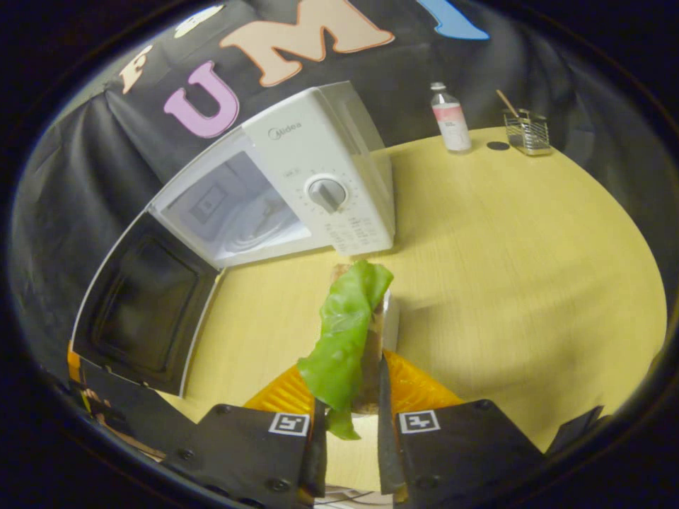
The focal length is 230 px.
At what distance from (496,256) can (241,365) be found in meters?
0.41

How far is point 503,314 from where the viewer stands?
0.18 m

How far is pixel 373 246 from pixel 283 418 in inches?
10.69

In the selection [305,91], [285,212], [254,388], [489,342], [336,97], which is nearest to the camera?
[305,91]

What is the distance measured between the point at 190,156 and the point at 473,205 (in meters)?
0.89

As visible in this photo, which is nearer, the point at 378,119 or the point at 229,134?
the point at 229,134

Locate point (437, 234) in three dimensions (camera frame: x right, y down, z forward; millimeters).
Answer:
(136, -32, 296)

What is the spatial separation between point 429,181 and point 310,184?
0.828ft

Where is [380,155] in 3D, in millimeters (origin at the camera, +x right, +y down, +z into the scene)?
(67, -190, 346)

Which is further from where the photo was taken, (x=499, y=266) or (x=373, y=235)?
(x=373, y=235)

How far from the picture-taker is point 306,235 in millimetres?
360

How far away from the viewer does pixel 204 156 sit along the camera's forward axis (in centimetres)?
24.3

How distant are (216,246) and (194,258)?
6.1 centimetres

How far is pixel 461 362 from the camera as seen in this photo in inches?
6.94

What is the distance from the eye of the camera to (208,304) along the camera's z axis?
0.45m

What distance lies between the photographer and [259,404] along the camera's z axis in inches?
2.90

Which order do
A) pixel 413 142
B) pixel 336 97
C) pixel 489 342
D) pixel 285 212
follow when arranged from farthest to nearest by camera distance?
pixel 413 142 > pixel 285 212 > pixel 336 97 > pixel 489 342

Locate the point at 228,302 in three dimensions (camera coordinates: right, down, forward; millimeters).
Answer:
(-237, 113, 432)

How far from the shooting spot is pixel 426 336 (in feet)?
0.70

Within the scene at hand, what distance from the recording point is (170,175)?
2.307 feet

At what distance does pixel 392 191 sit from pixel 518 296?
0.897 feet

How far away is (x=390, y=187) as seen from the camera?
1.152ft

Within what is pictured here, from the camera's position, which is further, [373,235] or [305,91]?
[373,235]
